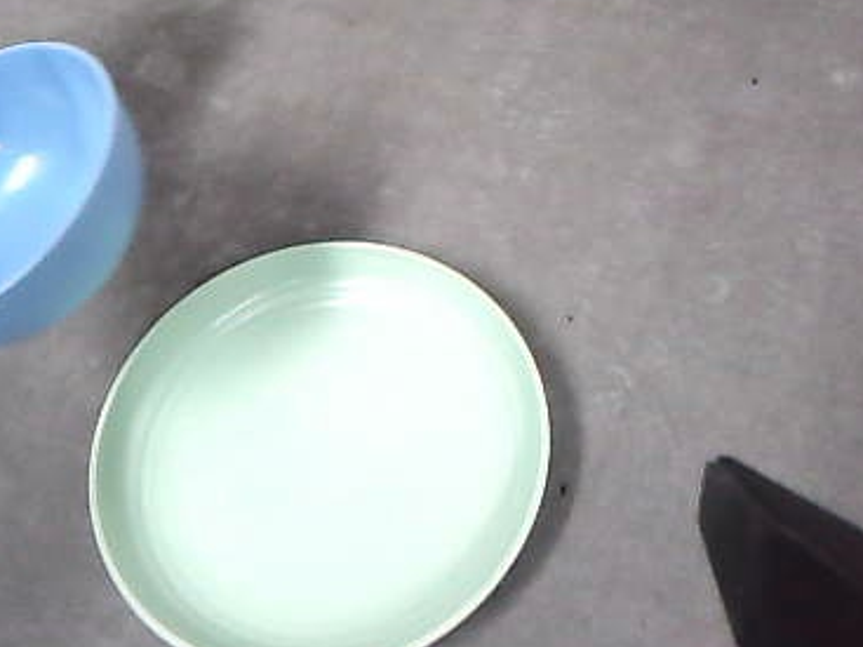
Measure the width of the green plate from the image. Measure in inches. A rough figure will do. 8 inches.
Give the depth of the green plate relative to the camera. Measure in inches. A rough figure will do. 18 inches.
